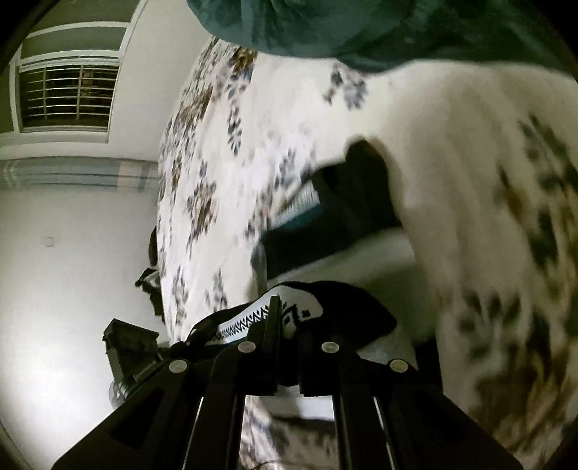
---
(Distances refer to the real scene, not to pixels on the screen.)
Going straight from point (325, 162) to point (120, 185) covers 2.140 m.
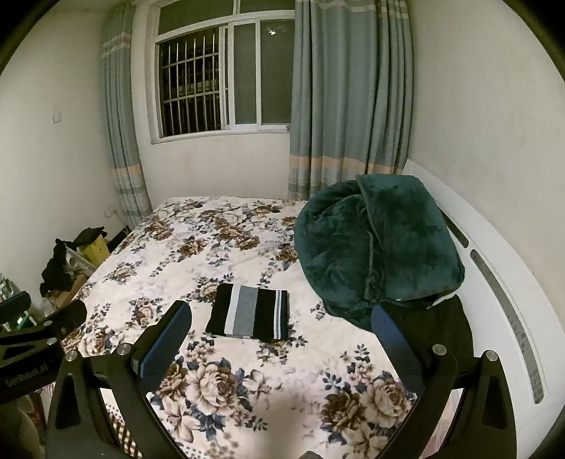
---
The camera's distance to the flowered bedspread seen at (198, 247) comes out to 1.149 m.
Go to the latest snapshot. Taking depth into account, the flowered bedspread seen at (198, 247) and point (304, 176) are 0.949 m apart.
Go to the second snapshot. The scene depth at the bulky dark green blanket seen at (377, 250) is 0.854 m.
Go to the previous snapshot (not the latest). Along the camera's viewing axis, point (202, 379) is 0.066 m out.
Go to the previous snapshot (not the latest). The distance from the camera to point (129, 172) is 1.565 m.
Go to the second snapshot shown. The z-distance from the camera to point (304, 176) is 1.612 m.
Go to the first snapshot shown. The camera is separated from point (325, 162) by 0.217 m.
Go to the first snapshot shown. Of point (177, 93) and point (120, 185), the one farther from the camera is point (120, 185).
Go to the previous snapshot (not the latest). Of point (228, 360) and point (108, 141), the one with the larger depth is point (108, 141).
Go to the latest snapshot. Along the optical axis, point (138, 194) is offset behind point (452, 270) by 1.199 m.
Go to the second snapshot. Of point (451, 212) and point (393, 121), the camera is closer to point (451, 212).
